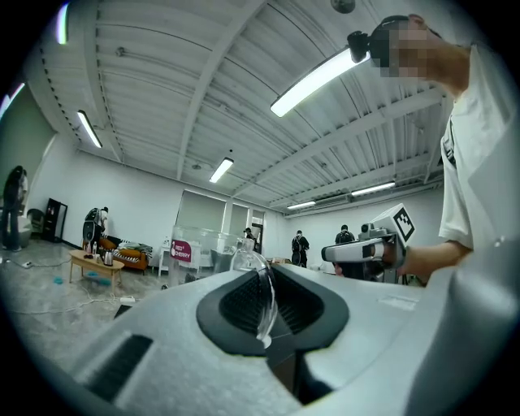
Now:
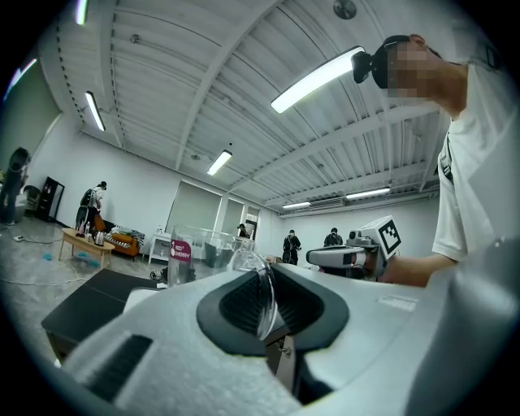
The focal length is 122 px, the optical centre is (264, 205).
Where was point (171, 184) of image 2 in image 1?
[173, 194]
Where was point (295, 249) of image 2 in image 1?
[304, 249]
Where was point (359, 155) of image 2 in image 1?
[362, 152]
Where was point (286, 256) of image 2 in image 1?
[295, 257]
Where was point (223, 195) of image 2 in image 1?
[227, 200]
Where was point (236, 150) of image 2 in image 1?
[237, 156]
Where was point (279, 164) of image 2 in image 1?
[281, 167]
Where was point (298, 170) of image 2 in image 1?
[301, 171]
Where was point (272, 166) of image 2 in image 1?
[275, 169]
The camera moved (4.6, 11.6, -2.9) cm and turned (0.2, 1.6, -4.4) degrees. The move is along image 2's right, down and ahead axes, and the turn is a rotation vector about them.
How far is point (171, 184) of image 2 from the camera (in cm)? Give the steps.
Same point in image 1: (173, 194)
Lens distortion: too large to triangulate
Depth ≈ 331.3 cm
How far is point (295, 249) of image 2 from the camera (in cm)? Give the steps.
Same point in image 1: (304, 249)
Lens distortion: small
Without the rotation = (304, 249) rotated by (-0.2, -1.6, 4.4) degrees = (297, 252)
Shift in y = 252 - 249 = 3 px, too small to triangulate
Depth ≈ 394.1 cm
